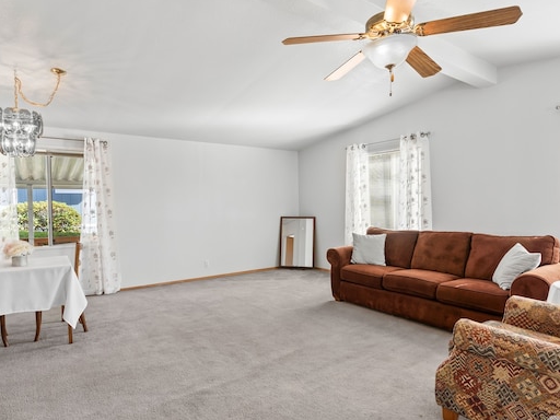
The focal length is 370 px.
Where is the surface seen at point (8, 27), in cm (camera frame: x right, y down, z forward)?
(-199, -133, 269)

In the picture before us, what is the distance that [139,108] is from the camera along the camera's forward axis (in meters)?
4.50

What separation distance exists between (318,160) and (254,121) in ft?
6.18

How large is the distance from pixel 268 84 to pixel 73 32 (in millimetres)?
1991

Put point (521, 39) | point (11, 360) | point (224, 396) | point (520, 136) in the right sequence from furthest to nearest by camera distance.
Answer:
point (520, 136) > point (521, 39) > point (11, 360) > point (224, 396)

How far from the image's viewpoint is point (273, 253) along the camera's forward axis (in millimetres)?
7036

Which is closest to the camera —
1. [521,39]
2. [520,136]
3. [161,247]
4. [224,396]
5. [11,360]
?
[224,396]

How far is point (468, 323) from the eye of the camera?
190 cm

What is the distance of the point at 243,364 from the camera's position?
2856 millimetres

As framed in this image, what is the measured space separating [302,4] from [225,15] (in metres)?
0.65

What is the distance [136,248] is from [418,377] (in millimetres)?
4321

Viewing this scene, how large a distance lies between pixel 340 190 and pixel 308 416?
15.3 ft

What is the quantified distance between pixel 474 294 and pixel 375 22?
2.50 metres

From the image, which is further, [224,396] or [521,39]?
[521,39]

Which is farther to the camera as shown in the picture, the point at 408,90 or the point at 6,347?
the point at 408,90

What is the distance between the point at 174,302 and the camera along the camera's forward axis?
4.68m

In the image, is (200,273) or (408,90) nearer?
(408,90)

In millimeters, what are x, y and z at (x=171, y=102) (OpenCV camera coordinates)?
(-1299, -1284, 4384)

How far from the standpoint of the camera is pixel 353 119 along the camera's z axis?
5.75m

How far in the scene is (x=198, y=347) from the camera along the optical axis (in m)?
3.21

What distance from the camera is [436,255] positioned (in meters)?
4.23

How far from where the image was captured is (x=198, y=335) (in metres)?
3.51

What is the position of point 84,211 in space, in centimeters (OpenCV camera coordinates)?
(-273, 2, 513)
